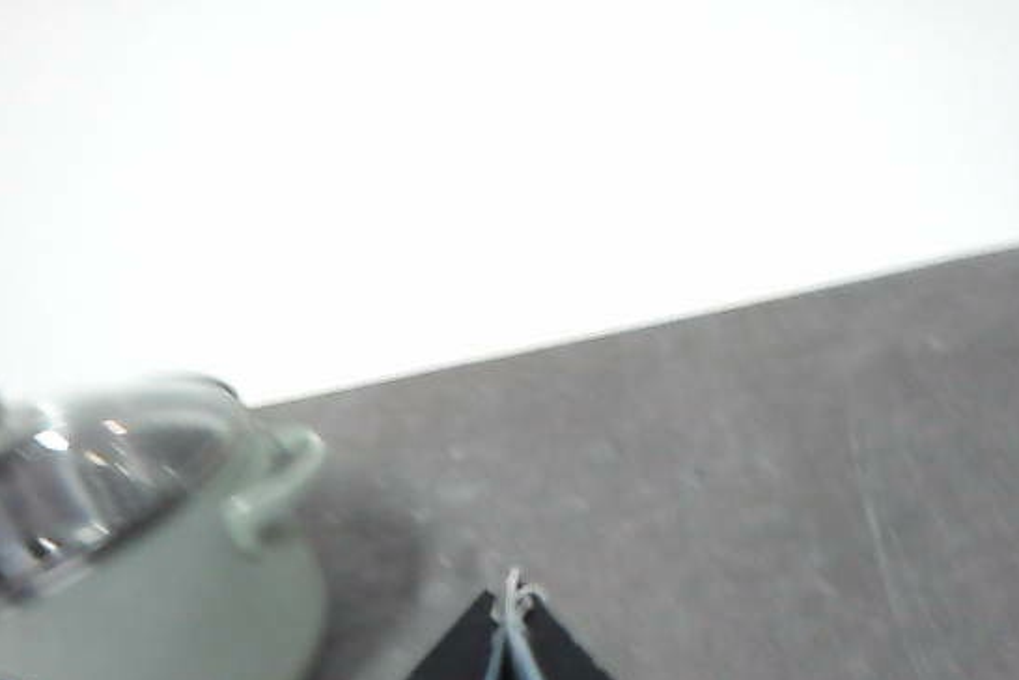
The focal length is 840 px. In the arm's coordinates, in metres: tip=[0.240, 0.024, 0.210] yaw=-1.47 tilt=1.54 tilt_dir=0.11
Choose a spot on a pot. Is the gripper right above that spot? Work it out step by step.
Pot: at (125, 598)
Spot straight below the gripper: below the image
Gap right in the image ~ -0.168 m
Gap up in the image ~ 0.162 m
Image right, in the arm's axes = (cos(yaw), sin(yaw)) = (cos(-1.47), sin(-1.47)) = (0.101, -0.995)
Image up, in the arm's axes = (-sin(yaw), cos(yaw)) = (0.995, 0.101)
Move = gap right * image right + gap up * image up = -0.168 * (0.101, -0.995) + 0.162 * (0.995, 0.101) = (0.144, 0.184) m
Target = tip + move = (0.240, 0.024) + (0.144, 0.184) = (0.384, 0.208) m
Length of the move = sqrt(0.144**2 + 0.184**2) = 0.234 m
Lined up (within 0.02 m)? 0.234 >= 0.02, so no
